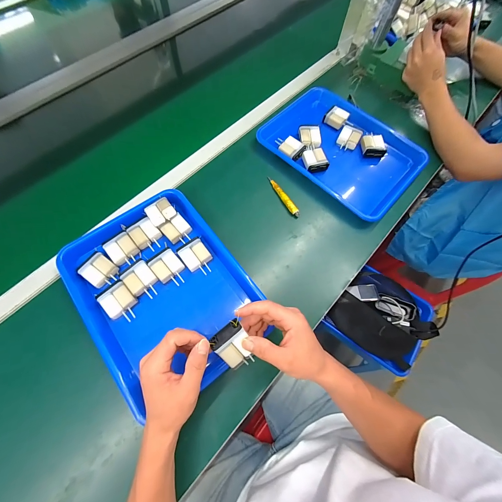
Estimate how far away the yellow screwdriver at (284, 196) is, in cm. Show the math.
Edges: (268, 178), (298, 216)
Actual size across the line of sight ≈ 10.4 cm
Apparent size = √((298 - 268)² + (216 - 178)²) = 48 px
Focal length ≈ 240 px
Distance = focal length · actual size / apparent size = 240 · 10.4 / 48 = 52.0 cm
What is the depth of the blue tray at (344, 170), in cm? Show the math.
Edges: (287, 106), (403, 193)
Actual size across the line of sight ≈ 33.7 cm
Apparent size = √((403 - 287)² + (193 - 106)²) = 145 px
Distance = focal length · actual size / apparent size = 240 · 33.7 / 145 = 55.8 cm
